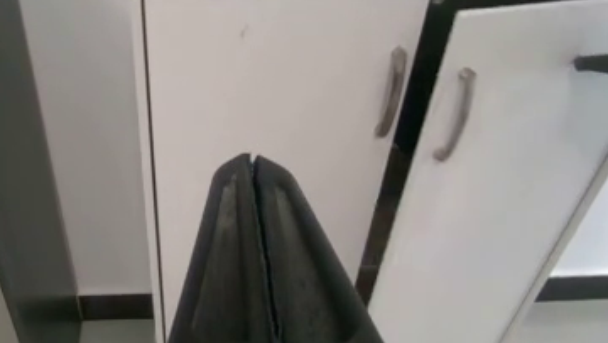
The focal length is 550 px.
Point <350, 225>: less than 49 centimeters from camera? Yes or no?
no
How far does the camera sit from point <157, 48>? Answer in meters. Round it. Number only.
0.47
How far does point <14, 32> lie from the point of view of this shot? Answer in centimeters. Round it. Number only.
66
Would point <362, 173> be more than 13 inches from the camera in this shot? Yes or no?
yes
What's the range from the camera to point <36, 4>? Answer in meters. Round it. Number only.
0.70
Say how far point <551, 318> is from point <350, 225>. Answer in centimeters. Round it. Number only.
75
